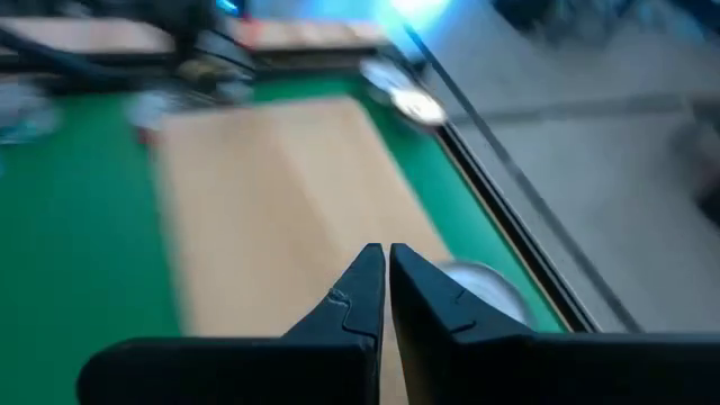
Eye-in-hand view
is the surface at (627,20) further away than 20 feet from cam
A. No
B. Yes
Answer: A
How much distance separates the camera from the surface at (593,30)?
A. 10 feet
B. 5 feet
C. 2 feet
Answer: A
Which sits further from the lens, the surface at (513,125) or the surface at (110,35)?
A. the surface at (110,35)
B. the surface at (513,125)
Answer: B
